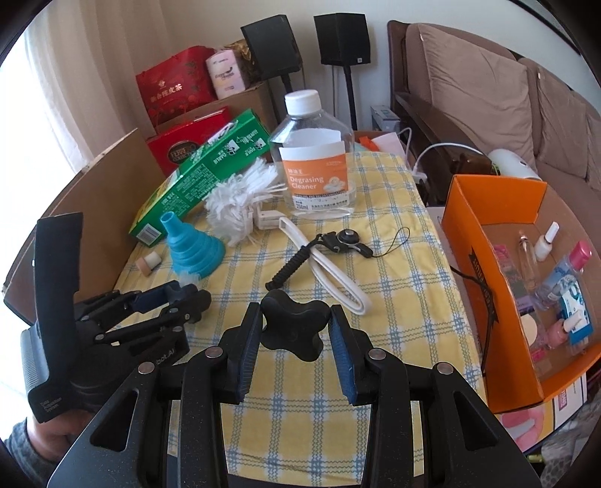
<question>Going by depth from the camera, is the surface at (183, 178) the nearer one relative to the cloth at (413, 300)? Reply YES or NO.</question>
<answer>NO</answer>
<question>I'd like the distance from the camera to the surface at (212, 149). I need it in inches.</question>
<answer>8.8 in</answer>
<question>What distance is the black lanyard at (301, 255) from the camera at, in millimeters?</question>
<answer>200 mm</answer>
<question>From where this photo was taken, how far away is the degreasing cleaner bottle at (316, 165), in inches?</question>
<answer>7.8 in</answer>
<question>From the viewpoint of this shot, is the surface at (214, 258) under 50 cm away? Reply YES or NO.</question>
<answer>YES</answer>
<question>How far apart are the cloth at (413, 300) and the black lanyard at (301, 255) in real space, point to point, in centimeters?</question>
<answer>10.4 cm</answer>
